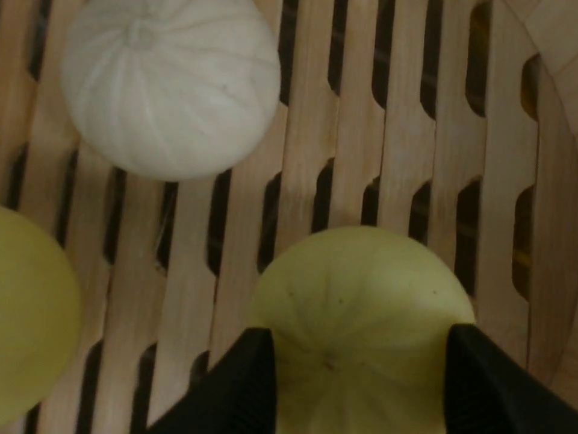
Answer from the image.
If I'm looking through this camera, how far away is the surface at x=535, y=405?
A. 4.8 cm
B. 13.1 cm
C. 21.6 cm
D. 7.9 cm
D
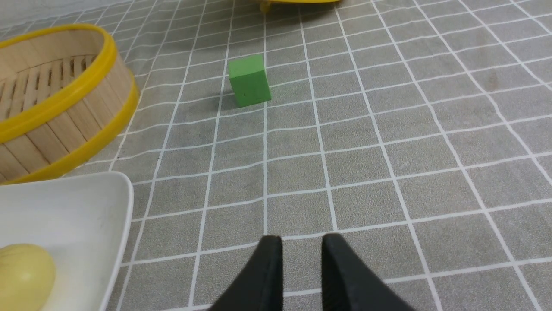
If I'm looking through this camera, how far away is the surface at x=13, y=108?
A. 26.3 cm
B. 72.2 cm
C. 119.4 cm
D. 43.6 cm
D
